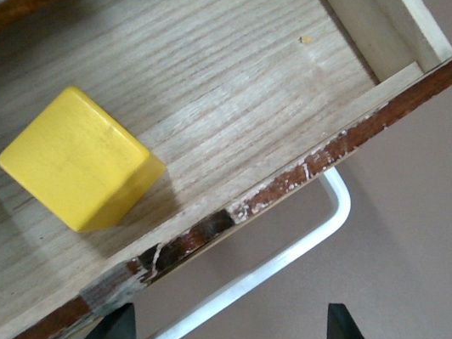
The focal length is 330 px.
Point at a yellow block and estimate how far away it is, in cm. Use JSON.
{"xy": [79, 159], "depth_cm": 14.8}
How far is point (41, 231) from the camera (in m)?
0.193
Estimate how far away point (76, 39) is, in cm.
19.8
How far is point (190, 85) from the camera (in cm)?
20.5
